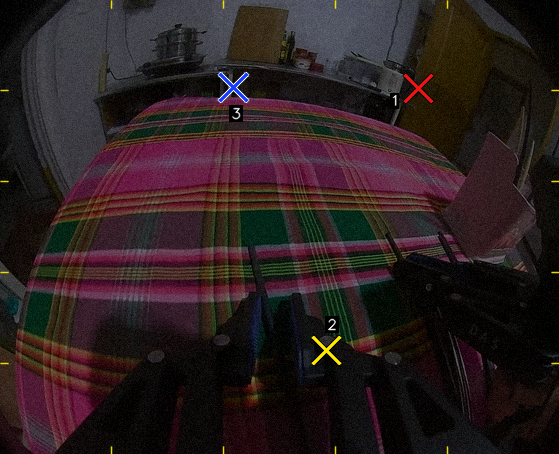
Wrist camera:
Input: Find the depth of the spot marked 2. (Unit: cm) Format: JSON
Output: {"answer_cm": 7.3}
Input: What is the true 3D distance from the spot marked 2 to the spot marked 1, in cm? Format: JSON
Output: {"answer_cm": 164.0}
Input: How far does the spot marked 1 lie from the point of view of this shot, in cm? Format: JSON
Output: {"answer_cm": 90.3}
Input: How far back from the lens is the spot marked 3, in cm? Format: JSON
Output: {"answer_cm": 103.9}
